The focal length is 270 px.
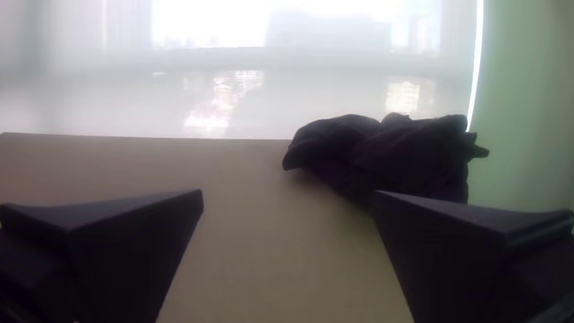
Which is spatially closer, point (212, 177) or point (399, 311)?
point (399, 311)

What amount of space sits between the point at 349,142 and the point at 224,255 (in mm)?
231

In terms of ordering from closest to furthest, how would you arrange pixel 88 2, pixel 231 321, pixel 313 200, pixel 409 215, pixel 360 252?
pixel 409 215
pixel 231 321
pixel 360 252
pixel 313 200
pixel 88 2

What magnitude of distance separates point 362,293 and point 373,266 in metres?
0.04

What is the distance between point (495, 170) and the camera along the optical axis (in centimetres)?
77.0

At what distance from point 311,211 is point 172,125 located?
1.600 ft

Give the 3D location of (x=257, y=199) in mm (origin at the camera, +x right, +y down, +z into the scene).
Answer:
(-40, 52, 370)

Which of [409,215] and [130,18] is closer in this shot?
[409,215]

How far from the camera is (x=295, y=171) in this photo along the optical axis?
444 mm

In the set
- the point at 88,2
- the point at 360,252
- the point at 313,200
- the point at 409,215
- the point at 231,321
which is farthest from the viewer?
the point at 88,2

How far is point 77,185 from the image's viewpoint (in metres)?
0.36

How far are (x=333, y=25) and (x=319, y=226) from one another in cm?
48.1

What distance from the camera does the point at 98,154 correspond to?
466 millimetres

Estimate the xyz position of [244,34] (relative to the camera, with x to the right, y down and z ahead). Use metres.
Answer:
(-0.102, -0.294, 0.585)

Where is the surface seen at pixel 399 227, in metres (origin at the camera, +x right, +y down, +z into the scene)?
(0.038, 0.023, 0.086)

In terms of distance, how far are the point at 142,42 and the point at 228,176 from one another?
44.9 cm

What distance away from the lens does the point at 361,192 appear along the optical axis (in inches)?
11.88

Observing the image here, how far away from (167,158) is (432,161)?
43.2cm

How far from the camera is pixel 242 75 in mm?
625

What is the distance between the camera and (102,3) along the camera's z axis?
1.719ft

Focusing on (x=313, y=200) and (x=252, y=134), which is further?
(x=252, y=134)

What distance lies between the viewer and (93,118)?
65.7 cm

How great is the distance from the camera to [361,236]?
301 mm
